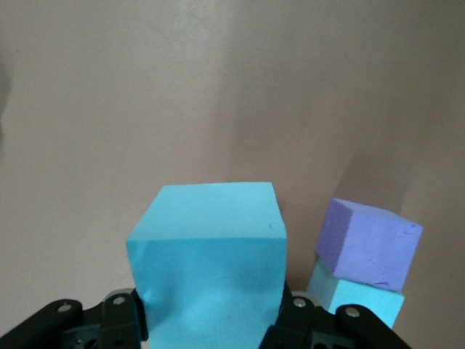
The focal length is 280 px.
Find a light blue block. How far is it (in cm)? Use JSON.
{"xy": [207, 243], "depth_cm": 10.6}
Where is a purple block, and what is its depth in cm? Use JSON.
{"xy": [367, 243], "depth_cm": 23.2}
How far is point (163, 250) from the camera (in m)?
0.107
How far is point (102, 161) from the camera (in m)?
0.266
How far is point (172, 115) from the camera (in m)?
0.263
